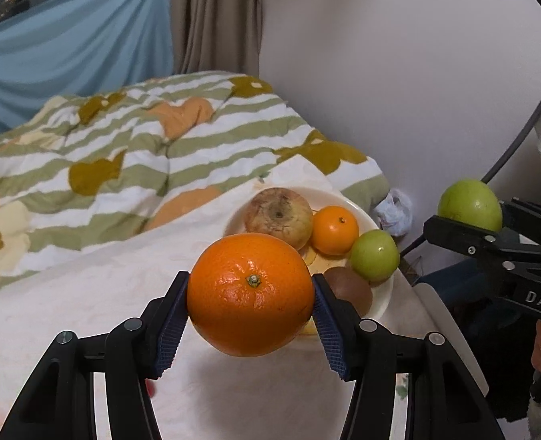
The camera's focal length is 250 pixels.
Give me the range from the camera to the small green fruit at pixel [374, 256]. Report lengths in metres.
The distance from the camera to the small green fruit at pixel [374, 256] is 0.228 m.

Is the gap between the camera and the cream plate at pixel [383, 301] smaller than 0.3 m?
Yep

